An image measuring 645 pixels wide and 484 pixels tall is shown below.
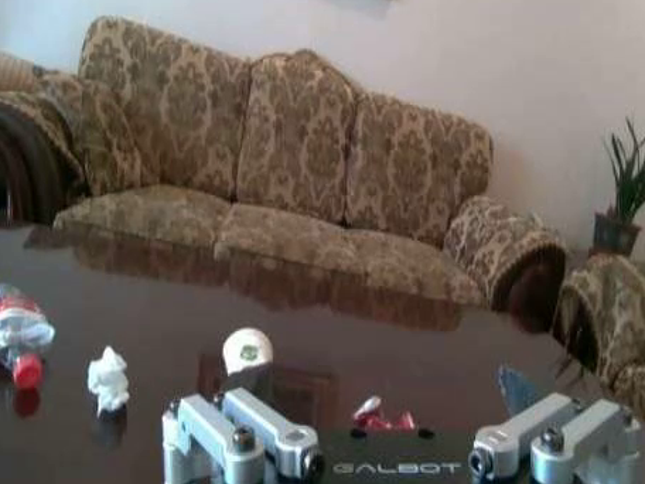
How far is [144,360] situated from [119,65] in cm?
168.3

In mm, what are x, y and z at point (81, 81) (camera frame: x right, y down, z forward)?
(-949, -479, 1880)

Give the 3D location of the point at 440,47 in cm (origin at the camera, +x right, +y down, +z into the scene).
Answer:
(70.2, -86.4, 264.5)

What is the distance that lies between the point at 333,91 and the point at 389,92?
0.445 meters

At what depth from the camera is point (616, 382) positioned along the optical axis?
60.72 inches

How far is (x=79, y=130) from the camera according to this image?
181.1 cm

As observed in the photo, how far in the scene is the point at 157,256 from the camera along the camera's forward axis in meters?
1.297

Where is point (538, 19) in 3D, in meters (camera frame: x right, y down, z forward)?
(1.311, -1.015, 2.658)

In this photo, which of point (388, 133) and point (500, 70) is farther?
point (500, 70)

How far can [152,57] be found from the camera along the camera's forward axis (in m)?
2.236

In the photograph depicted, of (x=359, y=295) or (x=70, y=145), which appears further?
(x=70, y=145)

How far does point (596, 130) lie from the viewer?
9.208 feet

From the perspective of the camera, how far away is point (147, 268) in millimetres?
1220

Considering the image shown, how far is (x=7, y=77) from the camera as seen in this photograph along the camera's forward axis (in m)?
2.064

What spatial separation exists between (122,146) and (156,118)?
31.1 cm

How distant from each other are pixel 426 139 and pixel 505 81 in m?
0.719

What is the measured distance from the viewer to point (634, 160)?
263.1 centimetres

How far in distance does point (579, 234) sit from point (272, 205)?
203.6 centimetres

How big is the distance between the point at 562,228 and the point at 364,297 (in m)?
2.018

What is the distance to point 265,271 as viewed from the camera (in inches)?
54.88

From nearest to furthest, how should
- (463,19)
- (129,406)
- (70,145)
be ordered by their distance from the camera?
(129,406)
(70,145)
(463,19)

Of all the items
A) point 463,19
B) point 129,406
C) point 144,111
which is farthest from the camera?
point 463,19

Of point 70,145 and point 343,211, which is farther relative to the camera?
point 343,211
